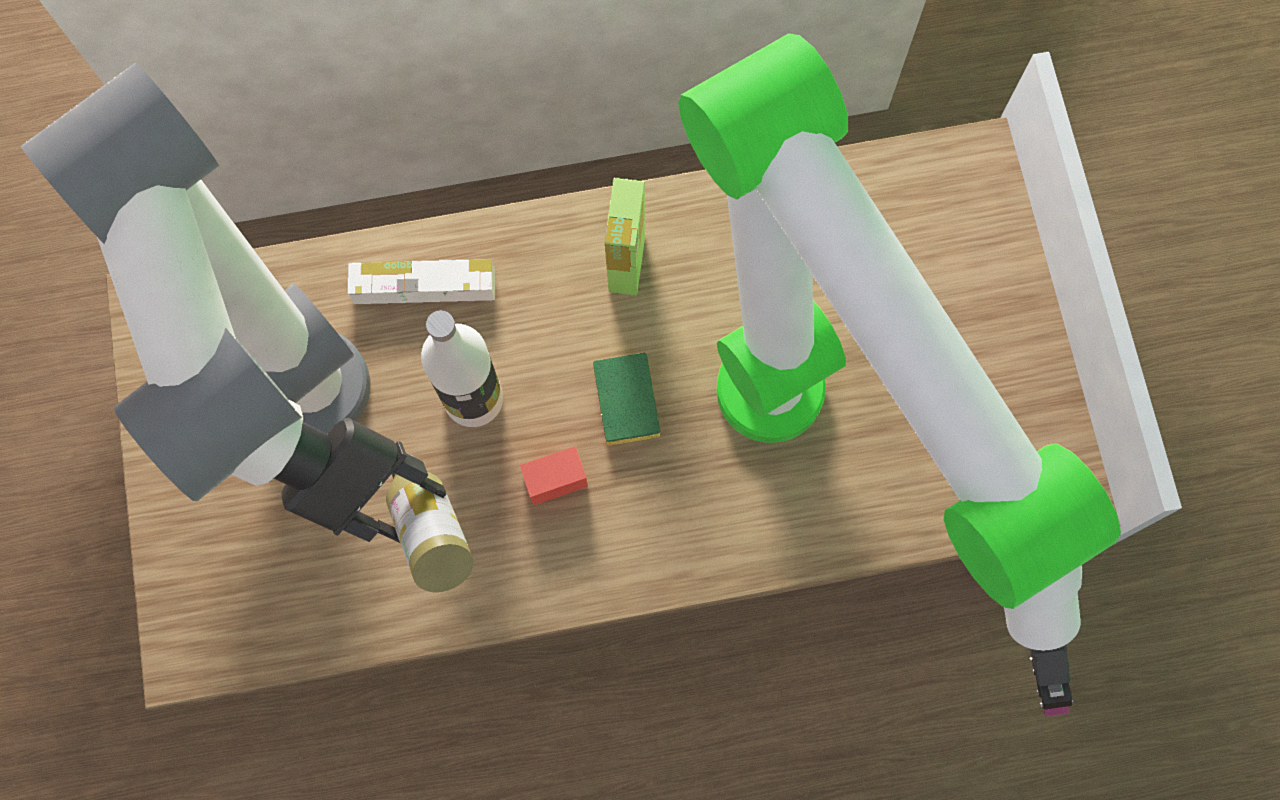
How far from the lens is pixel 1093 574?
2.402 metres

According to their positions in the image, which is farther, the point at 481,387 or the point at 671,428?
the point at 671,428

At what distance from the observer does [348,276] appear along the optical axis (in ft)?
6.003

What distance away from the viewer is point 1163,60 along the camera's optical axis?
2.654 meters

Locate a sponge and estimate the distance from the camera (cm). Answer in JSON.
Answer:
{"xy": [626, 399], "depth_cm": 180.0}

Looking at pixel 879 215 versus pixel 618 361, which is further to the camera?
pixel 618 361

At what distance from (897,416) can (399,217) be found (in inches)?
44.60

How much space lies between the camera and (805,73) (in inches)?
48.24

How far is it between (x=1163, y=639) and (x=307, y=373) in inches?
59.35

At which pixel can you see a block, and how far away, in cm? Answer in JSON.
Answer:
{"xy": [554, 475], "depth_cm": 174.7}

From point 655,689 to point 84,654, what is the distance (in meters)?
0.950

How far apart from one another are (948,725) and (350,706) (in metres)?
0.980

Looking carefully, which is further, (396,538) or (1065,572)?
(396,538)

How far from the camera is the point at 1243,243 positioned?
8.389 ft

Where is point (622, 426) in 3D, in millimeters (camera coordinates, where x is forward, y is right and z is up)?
(1790, -22, -33)

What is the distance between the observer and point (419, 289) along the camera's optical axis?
182.4 centimetres

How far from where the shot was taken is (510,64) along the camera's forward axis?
222.2 cm

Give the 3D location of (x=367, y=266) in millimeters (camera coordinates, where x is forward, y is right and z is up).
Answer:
(1833, -349, 171)

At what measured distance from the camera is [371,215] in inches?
101.68
